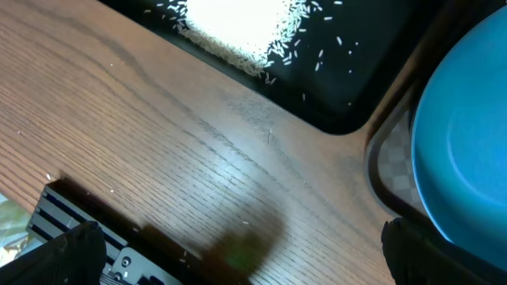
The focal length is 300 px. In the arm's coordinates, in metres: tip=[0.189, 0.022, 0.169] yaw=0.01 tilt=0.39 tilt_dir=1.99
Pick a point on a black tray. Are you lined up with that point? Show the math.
Black tray: pixel (382, 18)
Spot straight below the gripper: (273, 148)
Gap right in the picture ≈ 0.087 m
Gap up in the picture ≈ 0.110 m
Picture right, in the arm's axes = (cos(yaw), sin(yaw)) = (cos(0.01), sin(0.01)) = (1.000, 0.010)
Picture up, in the arm's axes = (-sin(yaw), cos(yaw)) = (-0.010, 1.000)
Move = gap right · picture right + gap up · picture up = 0.087 · (1.000, 0.010) + 0.110 · (-0.010, 1.000) = (0.086, 0.111) m
Target = tip + move = (0.189, 0.022) + (0.086, 0.111) = (0.275, 0.133) m
Length of the move = √(0.086² + 0.111²) = 0.140 m
Lined up (within 0.02 m)? 0.140 ≥ 0.02, so no
